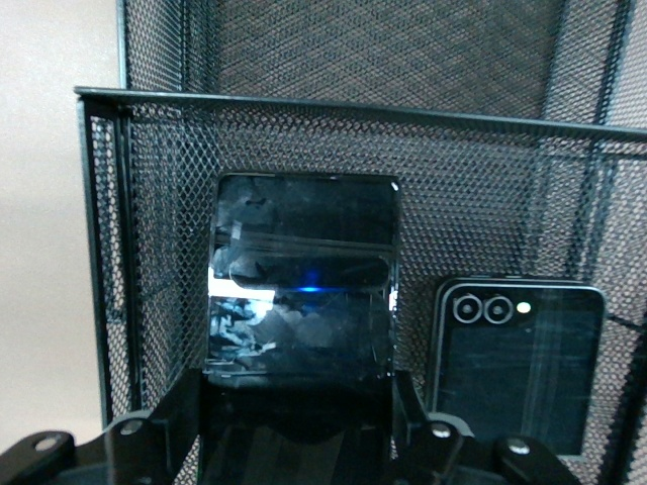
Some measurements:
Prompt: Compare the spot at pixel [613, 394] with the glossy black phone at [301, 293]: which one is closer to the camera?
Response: glossy black phone at [301, 293]

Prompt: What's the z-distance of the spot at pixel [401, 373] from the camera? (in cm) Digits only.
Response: 14.5

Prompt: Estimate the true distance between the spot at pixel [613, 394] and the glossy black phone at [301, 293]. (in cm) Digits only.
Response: 17.5

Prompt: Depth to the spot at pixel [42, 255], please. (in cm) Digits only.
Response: 29.3

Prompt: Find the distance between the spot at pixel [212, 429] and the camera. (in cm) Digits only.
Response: 14.0

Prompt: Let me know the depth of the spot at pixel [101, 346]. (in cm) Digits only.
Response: 15.3

